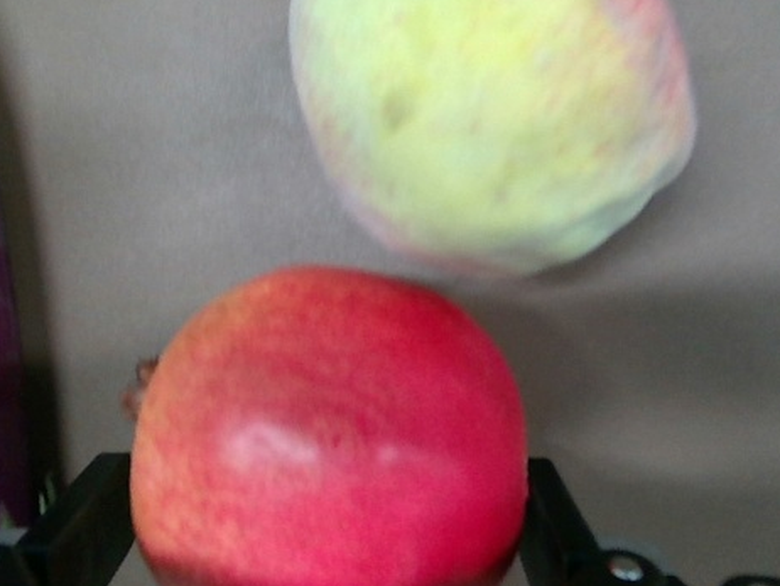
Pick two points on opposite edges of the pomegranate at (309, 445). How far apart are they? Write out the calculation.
Real size: about 7.3 cm
Edge pixels: (134, 451), (526, 438)
Apparent size = sqrt((526 - 134)^2 + (451 - 438)^2) = 392 px
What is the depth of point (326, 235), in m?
0.17
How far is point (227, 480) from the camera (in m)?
0.11
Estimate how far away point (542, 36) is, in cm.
9.4
